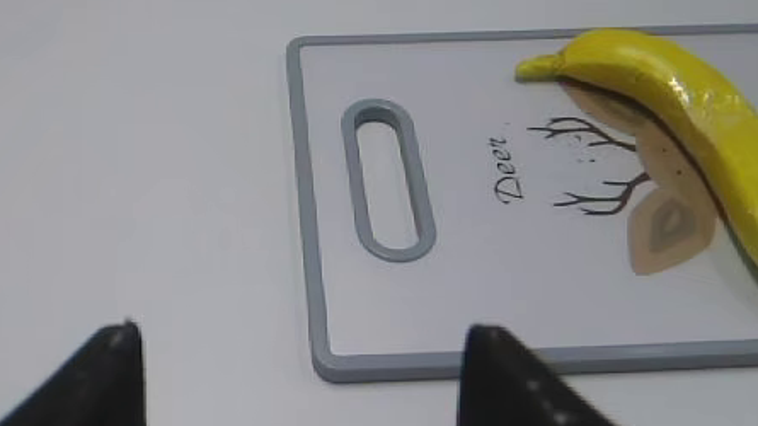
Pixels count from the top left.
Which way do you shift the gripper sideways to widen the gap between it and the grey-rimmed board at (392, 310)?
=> left
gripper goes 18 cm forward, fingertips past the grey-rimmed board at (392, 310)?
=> no
